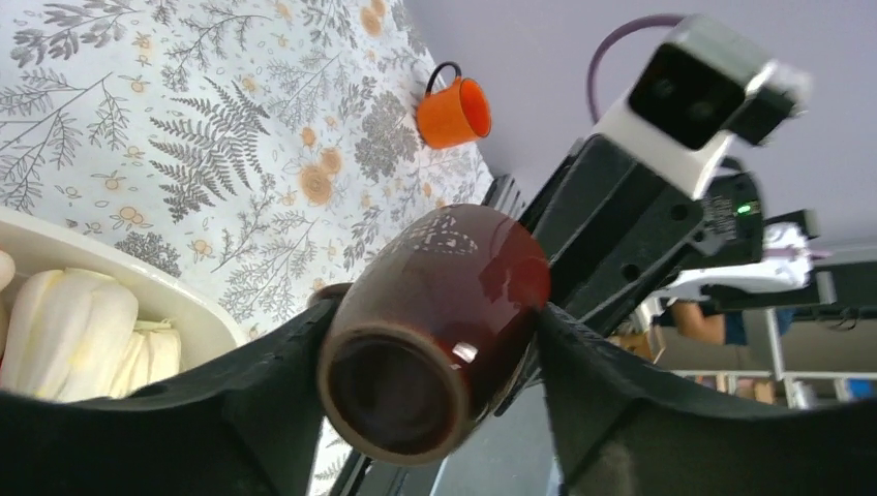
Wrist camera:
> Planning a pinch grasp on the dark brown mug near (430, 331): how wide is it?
Approx. 0.055 m.
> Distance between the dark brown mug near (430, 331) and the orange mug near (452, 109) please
Approx. 0.578 m.
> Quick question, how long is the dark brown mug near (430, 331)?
Approx. 0.085 m.
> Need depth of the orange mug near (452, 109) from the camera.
Approx. 0.639 m.
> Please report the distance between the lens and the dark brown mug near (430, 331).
Approx. 0.107 m.
